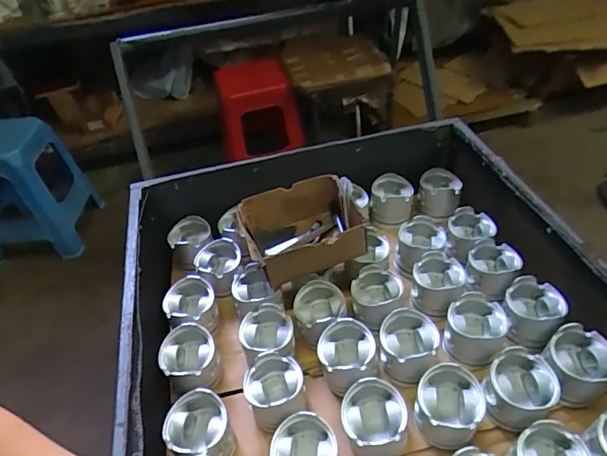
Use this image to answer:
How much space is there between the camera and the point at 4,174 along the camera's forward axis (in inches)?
58.59

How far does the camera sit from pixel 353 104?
1763 mm

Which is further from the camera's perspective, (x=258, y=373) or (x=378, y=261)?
(x=378, y=261)

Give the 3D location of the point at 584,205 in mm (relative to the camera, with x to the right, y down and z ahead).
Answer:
(1095, -86, 1752)

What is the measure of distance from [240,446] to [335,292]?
11.72 inches

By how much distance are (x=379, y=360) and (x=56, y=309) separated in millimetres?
1414

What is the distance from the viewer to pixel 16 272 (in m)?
1.750

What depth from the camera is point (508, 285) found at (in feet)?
2.580

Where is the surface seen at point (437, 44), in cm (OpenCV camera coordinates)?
(75.3, -103.3, 252.9)

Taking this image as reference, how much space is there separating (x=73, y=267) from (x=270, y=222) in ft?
3.628

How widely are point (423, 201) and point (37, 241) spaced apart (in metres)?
1.395

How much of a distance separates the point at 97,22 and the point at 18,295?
3.537ft

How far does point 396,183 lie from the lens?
1.050 m

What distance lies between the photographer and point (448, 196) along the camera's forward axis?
39.75 inches

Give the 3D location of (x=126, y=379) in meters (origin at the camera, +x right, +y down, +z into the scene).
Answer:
(-0.242, 0.207, 0.615)

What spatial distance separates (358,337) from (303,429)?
17.6cm

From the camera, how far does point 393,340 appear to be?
2.400 feet

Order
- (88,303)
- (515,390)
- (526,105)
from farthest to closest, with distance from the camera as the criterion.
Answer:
(526,105), (88,303), (515,390)

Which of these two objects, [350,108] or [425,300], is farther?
[350,108]

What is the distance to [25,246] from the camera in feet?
5.369

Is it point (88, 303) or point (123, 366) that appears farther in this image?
point (88, 303)

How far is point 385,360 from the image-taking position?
2.453 feet

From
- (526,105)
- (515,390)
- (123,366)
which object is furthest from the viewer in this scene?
(526,105)
